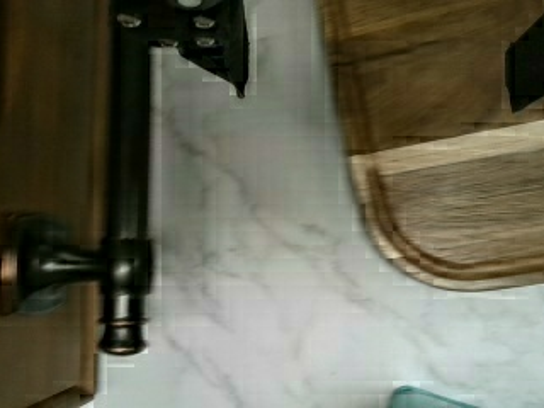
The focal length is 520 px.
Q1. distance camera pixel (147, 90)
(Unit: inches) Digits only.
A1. 10.5

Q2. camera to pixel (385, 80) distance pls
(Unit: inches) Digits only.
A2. 12.3

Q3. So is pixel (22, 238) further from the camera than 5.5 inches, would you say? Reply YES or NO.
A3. YES

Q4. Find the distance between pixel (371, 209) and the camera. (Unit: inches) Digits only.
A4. 12.1

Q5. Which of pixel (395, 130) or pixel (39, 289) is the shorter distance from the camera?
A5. pixel (39, 289)

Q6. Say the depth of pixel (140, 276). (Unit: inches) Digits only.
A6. 10.1

